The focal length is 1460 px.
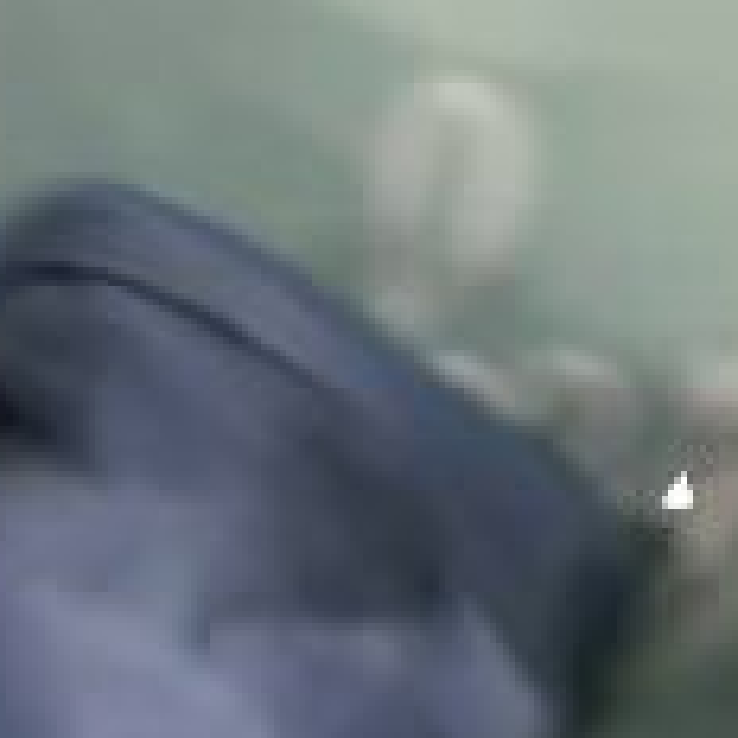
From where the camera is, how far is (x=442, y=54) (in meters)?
0.118

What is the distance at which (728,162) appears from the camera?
0.109m

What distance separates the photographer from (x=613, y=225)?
0.118 meters

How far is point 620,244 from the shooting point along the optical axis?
119mm

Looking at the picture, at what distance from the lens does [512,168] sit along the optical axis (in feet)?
0.397

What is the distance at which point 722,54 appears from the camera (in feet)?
0.345

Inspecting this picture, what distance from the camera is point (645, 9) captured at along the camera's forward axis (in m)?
0.106
